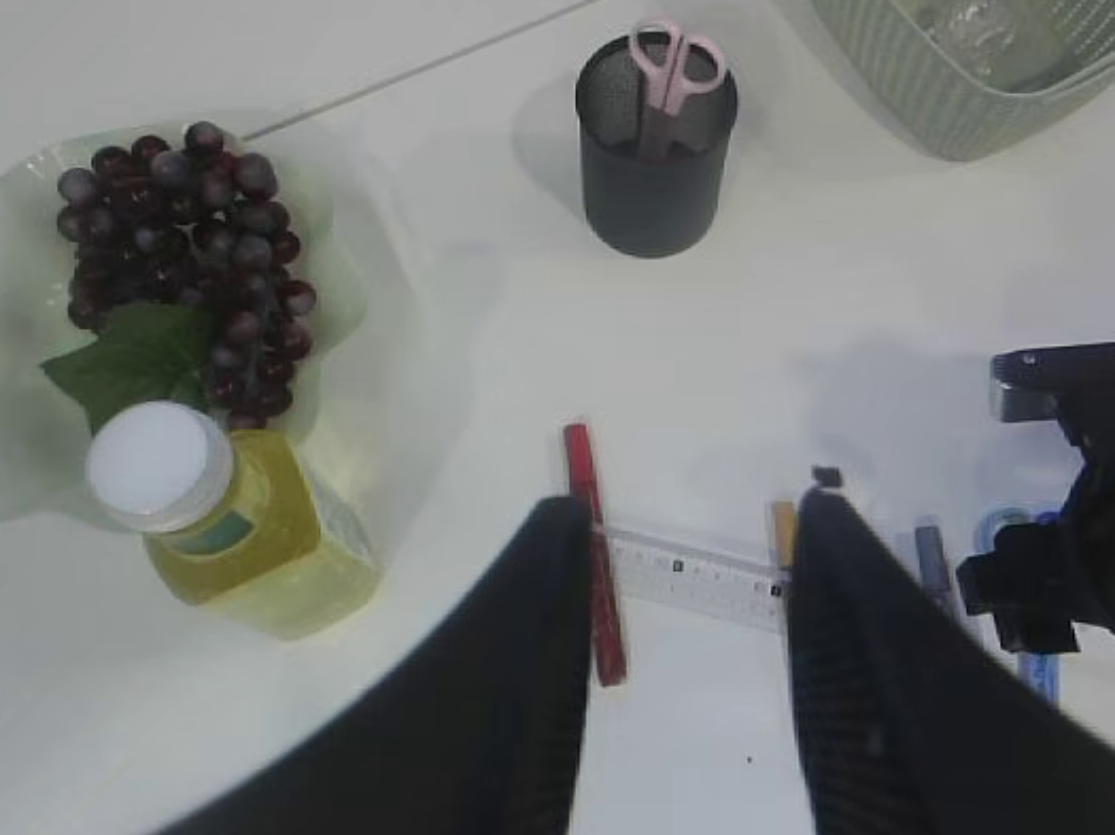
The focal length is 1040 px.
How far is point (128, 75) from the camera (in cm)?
64.2
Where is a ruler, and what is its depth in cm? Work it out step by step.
Pixel: (708, 583)
Opposite edges: (685, 609), (700, 549)
Size in the image = √((700 - 685)² + (609 - 549)²) = 62 px
True size ≈ 3.0 cm
Depth = focal length · true size / size in the image = 1040 · 3.0 / 62 = 50.3 cm
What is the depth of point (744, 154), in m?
0.642
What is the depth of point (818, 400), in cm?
57.6
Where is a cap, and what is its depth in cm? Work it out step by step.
Pixel: (160, 459)
Opposite edges: (112, 419), (206, 513)
Size in the image = √((206 - 112)² + (513 - 419)²) = 133 px
True size ≈ 4.3 cm
Depth = focal length · true size / size in the image = 1040 · 4.3 / 133 = 33.6 cm
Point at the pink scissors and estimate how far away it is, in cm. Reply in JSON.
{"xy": [670, 88], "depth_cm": 55.5}
